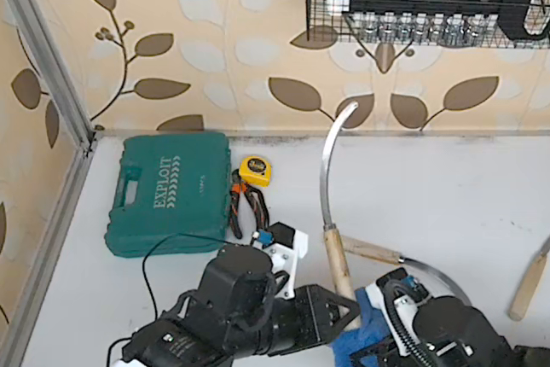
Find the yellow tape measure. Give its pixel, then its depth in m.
(255, 169), 1.151 m
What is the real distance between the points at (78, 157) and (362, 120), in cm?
57.7
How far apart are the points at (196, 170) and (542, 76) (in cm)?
65.6
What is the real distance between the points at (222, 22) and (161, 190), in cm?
30.6
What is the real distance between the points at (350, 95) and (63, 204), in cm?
58.1
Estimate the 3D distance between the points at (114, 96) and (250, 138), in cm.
27.0
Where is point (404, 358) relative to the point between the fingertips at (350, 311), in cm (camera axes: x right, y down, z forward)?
5.9, 3.8, -7.4
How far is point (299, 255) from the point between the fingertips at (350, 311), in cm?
10.2
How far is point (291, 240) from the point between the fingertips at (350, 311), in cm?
12.1
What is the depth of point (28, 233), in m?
1.076
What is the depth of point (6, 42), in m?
1.051
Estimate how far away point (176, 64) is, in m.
1.139
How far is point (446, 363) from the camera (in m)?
0.614
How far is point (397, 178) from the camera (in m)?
1.229
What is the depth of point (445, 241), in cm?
106.5
